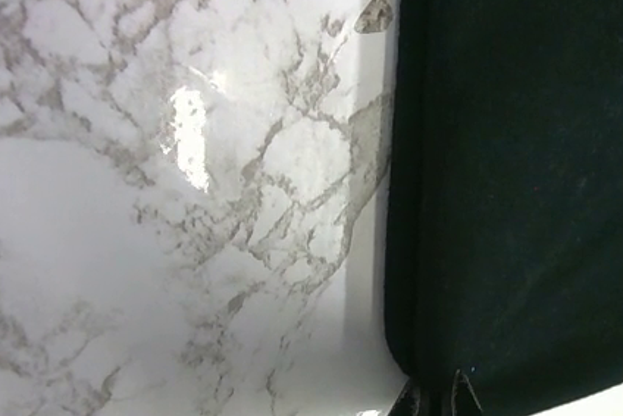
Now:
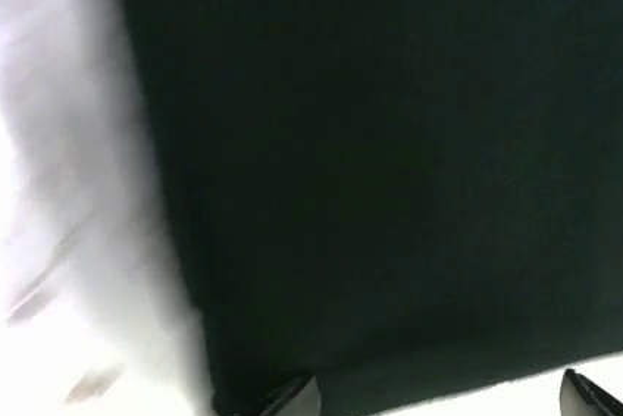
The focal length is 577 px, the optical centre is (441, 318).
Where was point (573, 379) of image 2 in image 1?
on the gripper
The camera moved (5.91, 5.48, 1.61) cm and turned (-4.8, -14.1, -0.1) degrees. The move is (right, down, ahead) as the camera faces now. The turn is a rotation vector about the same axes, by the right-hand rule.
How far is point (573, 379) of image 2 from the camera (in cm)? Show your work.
In image 1: it moves with the camera, so can't triangulate
Estimated depth ≈ 13.7 cm
